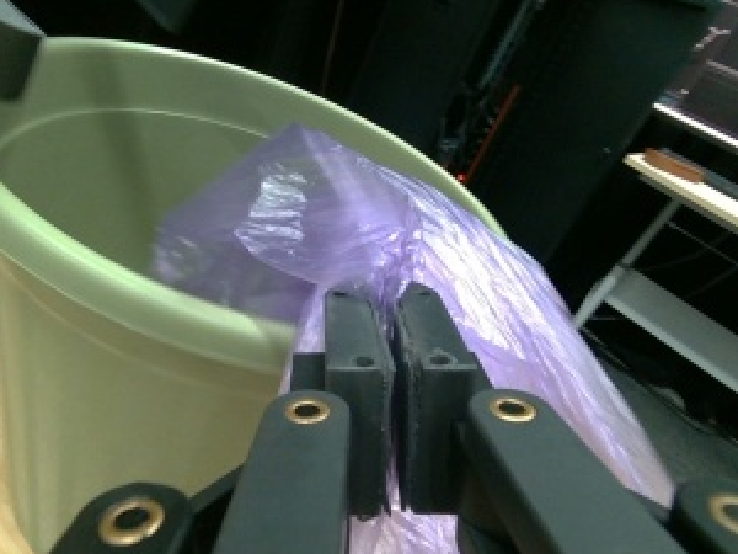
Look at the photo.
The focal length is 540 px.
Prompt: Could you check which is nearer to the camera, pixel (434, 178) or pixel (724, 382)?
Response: pixel (434, 178)

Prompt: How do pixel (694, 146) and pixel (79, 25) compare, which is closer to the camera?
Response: pixel (79, 25)

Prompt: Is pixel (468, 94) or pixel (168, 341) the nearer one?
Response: pixel (168, 341)

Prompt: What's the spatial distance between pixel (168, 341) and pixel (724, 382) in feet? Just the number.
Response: 6.6

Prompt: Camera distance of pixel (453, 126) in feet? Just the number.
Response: 6.6

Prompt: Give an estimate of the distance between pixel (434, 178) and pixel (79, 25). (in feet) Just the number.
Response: 4.2

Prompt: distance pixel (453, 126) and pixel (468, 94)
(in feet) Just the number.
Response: 0.4

